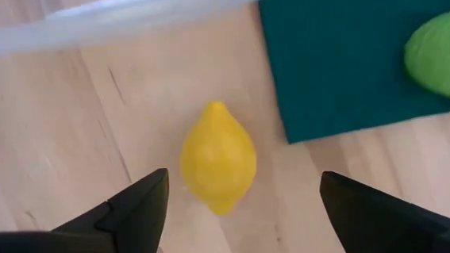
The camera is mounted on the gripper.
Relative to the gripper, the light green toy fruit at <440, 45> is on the right.
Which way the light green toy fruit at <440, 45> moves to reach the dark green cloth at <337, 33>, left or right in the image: left.
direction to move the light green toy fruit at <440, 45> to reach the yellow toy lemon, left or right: left
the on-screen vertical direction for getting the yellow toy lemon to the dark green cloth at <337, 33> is up
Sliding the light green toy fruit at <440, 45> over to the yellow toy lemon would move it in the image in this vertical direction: down.
